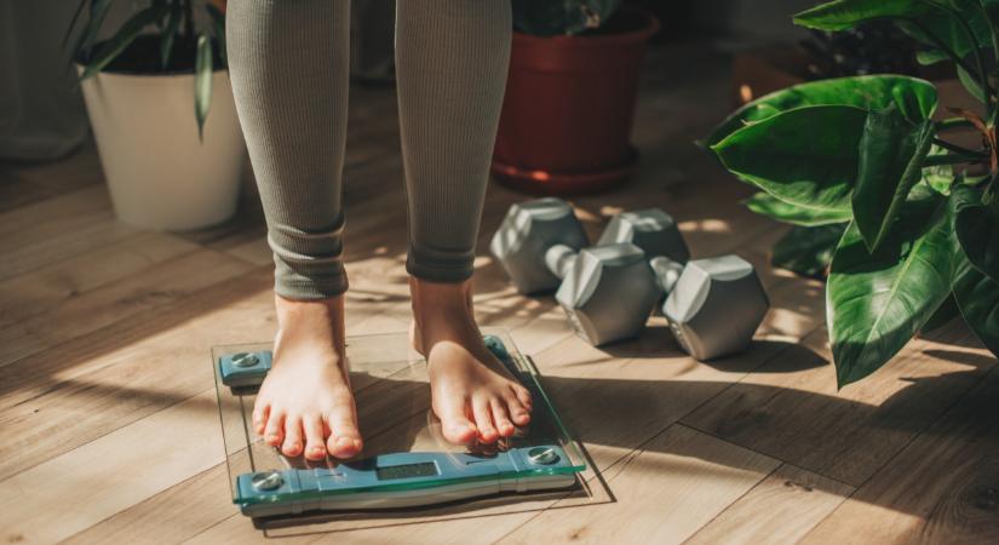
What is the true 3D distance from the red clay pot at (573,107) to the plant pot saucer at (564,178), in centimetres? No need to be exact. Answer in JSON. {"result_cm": 8}
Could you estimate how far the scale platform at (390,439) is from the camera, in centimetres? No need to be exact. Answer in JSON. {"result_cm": 149}
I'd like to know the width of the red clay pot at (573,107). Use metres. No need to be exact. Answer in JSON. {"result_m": 0.17}
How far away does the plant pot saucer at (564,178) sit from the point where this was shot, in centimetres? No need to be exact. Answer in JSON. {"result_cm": 206}
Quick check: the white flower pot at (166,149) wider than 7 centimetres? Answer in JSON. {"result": true}
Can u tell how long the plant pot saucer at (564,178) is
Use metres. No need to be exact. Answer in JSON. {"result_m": 0.15}
